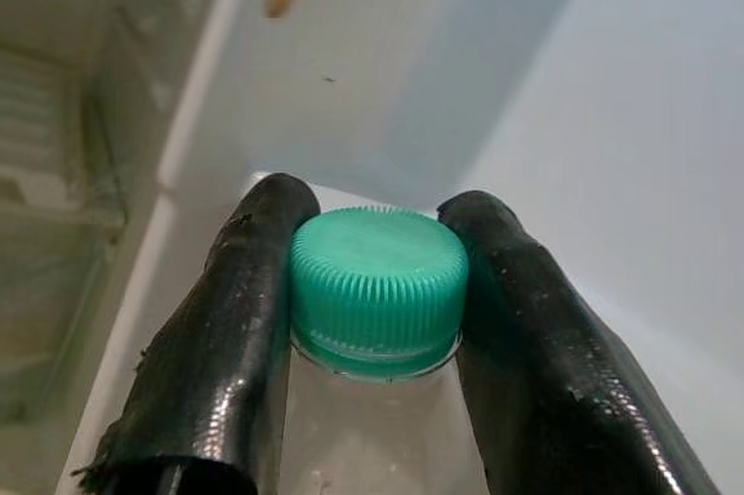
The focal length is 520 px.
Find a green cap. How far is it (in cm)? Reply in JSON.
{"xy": [378, 273], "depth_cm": 7.3}
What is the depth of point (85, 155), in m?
0.363
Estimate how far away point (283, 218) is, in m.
0.087
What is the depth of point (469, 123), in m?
0.150
